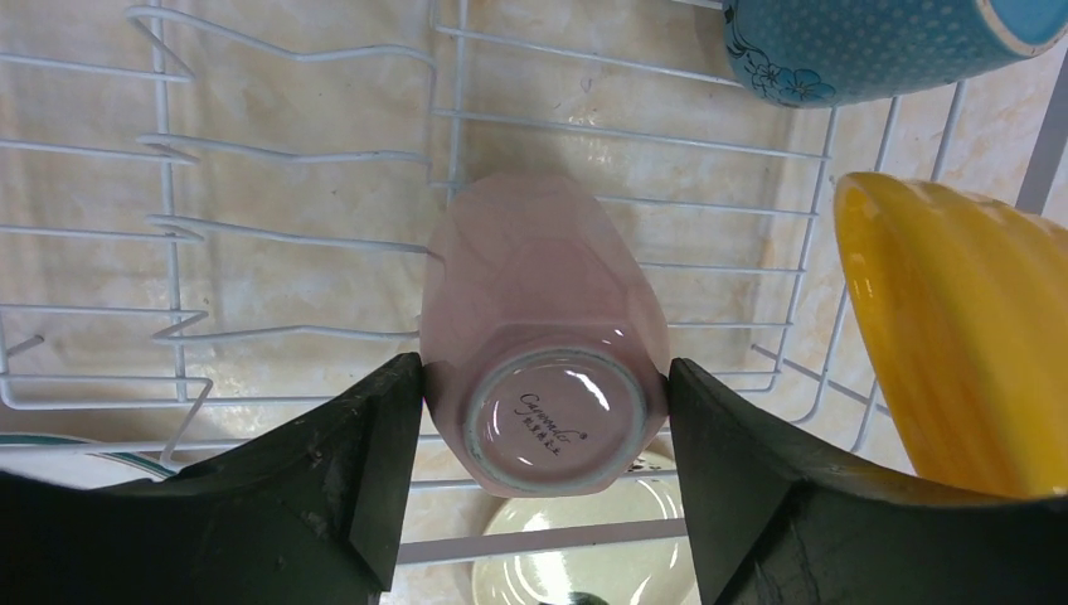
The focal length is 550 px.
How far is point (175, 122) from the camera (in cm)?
22.4
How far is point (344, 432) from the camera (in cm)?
9.2
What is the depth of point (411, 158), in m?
0.25
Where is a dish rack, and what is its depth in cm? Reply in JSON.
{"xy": [171, 150], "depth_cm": 22.6}
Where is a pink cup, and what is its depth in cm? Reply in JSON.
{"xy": [543, 330], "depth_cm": 12.8}
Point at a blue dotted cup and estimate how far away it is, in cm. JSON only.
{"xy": [821, 53], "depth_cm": 20.4}
